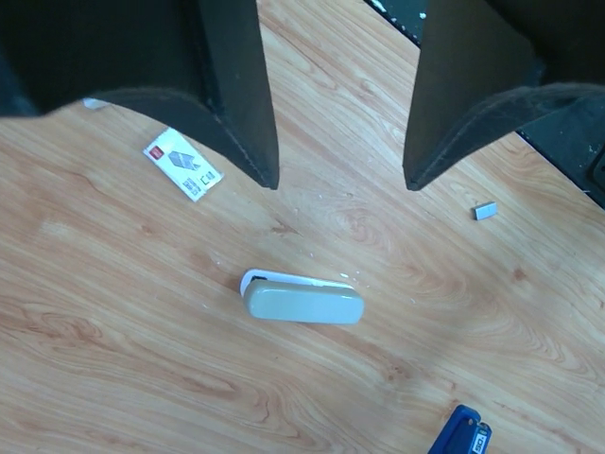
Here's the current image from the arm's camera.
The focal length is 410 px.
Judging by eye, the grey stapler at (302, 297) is 33.0 cm from the camera.
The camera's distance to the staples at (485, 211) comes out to 39.2 cm.
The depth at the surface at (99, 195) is 33.5 cm.
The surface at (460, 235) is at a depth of 39.9 cm.
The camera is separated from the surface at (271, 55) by 33.8 cm.
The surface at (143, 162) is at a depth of 33.6 cm.
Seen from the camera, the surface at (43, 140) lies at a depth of 32.2 cm.
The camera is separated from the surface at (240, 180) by 35.2 cm.
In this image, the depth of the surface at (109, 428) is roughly 37.0 cm.
